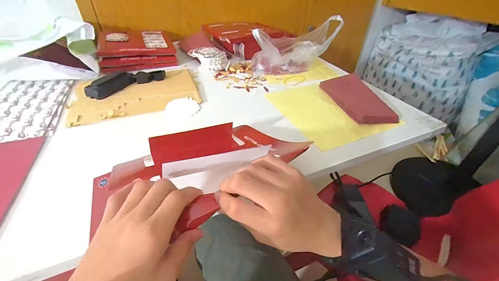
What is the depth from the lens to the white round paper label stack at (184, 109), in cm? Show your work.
Opposite edges: (164, 111), (200, 105)
Real span across the line of sight ≈ 7.8 cm
Span in pixels = √((200 − 164)² + (111 − 105)²) = 36 px
Focal length ≈ 230 px
Depth = focal length × real span / span in pixels = 230 × 7.8 / 36 = 49.8 cm
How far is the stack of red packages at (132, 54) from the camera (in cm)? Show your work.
Opposite edges: (96, 55), (175, 48)
Real span across the line of sight ≈ 23.1 cm
Span in pixels = √((175 − 96)² + (55 − 48)²) = 79 px
Depth = focal length × real span / span in pixels = 230 × 23.1 / 79 = 67.3 cm
